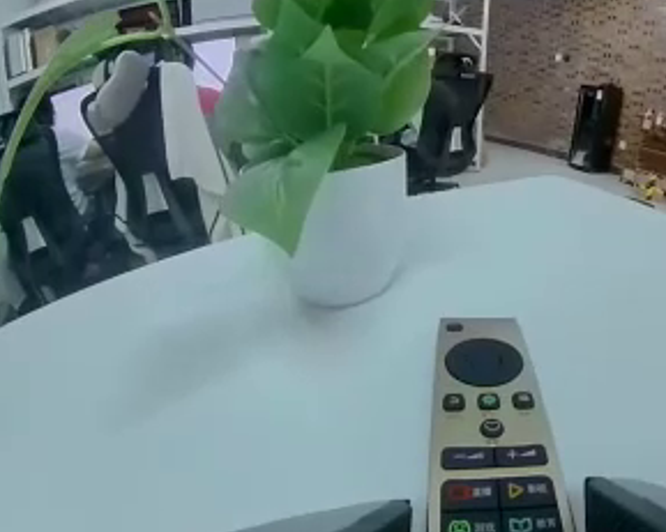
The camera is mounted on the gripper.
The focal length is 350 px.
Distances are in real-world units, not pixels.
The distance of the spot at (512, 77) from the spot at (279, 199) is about 551.9 centimetres.
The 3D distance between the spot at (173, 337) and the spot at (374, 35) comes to 20.6 centimetres.
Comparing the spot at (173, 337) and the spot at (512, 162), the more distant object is the spot at (512, 162).
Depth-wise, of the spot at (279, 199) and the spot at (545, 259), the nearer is the spot at (279, 199).
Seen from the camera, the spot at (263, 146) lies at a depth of 20.6 centimetres.
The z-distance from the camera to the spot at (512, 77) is 430.5 centimetres.
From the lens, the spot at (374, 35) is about 16.5 centimetres away.
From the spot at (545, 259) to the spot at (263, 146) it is 20.8 centimetres.
